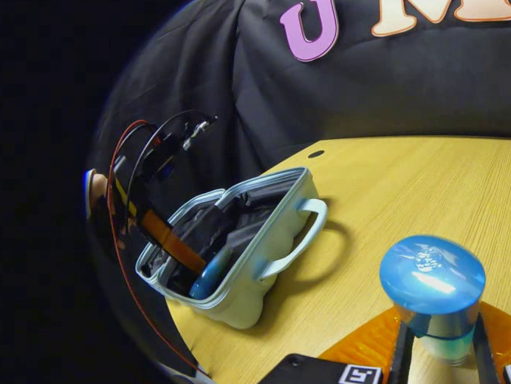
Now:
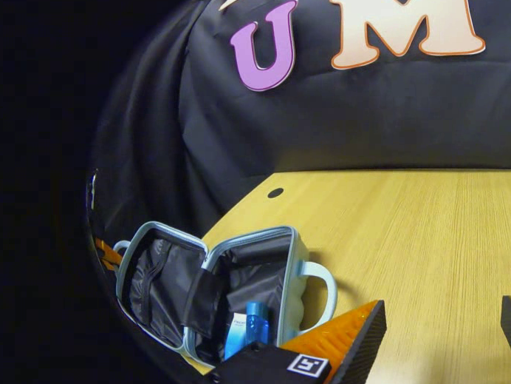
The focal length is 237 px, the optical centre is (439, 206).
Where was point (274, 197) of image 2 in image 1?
[313, 157]
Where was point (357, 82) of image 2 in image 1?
[397, 48]
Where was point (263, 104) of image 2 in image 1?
[312, 73]
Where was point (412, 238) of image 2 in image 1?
[434, 191]
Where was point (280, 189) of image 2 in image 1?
[321, 151]
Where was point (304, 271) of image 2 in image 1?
[305, 206]
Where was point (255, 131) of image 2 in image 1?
[302, 99]
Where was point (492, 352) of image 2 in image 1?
hidden
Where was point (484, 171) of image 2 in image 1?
out of view
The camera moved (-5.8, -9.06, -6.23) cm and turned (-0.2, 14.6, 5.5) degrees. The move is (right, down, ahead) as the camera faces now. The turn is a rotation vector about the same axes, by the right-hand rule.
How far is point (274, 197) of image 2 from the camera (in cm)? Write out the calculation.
Same point in image 1: (313, 157)
Lens distortion: too large to triangulate
Depth ≈ 58.1 cm
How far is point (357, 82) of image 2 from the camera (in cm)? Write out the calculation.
Same point in image 1: (397, 48)
Lens distortion: too large to triangulate
Depth ≈ 48.0 cm
